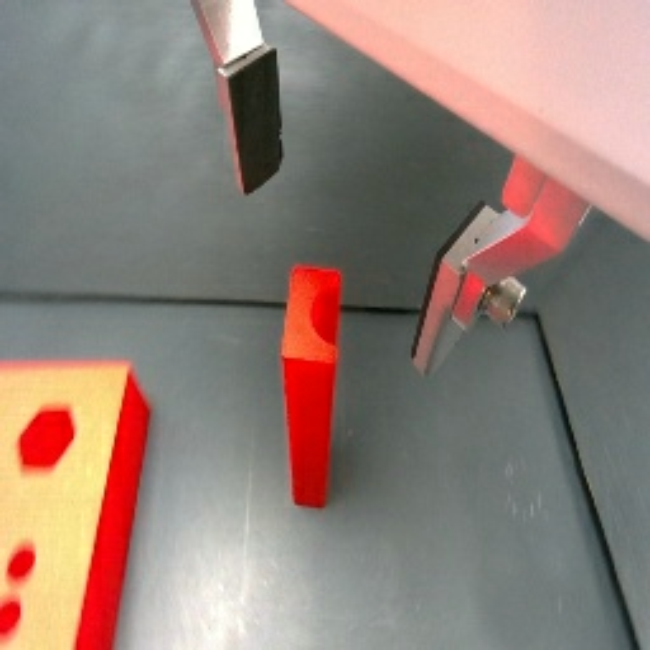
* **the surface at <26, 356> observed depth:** 33.3cm
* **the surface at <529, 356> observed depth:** 34.6cm
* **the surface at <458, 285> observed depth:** 10.7cm
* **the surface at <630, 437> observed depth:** 27.8cm
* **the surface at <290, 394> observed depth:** 18.3cm
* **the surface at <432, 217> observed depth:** 34.1cm
